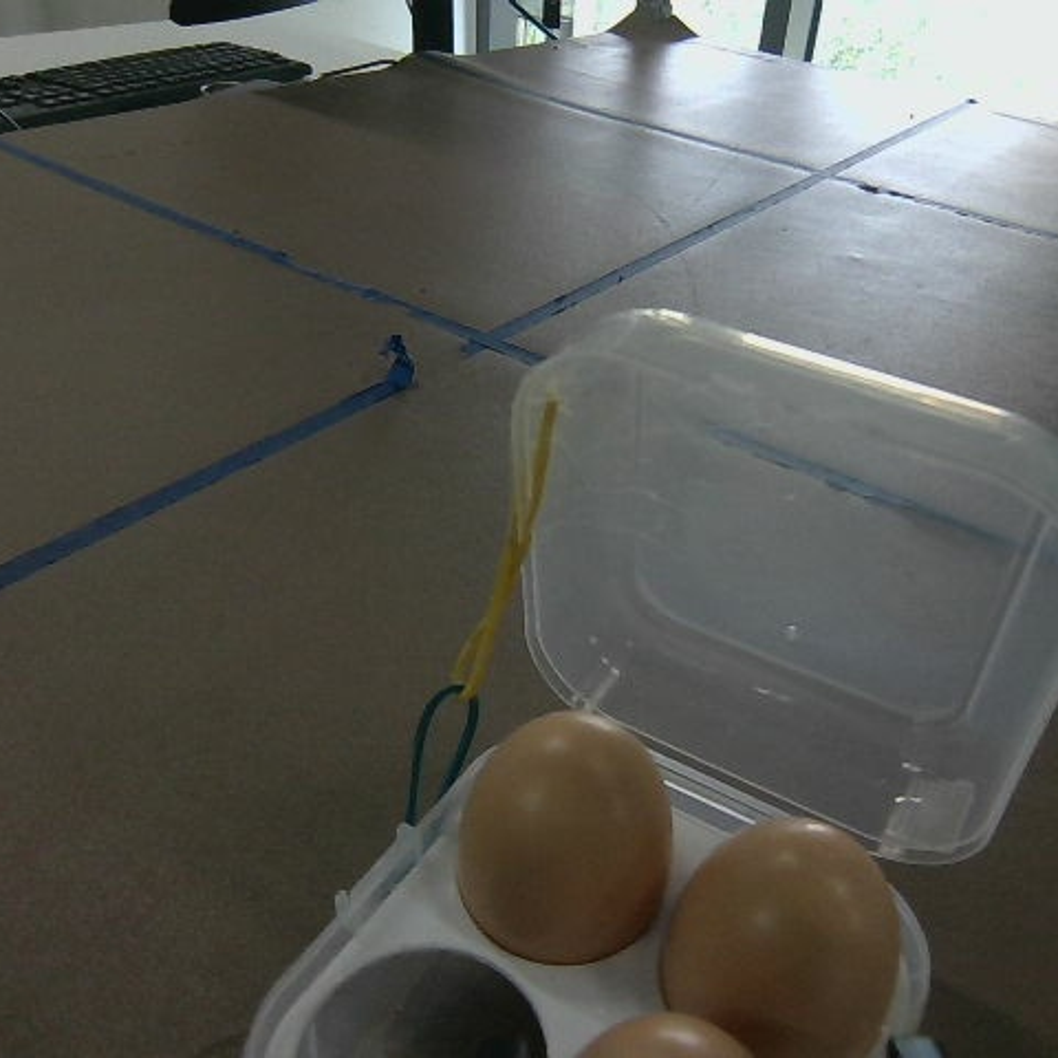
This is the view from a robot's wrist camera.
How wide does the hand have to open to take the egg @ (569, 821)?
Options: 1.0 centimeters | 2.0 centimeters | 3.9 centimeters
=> 3.9 centimeters
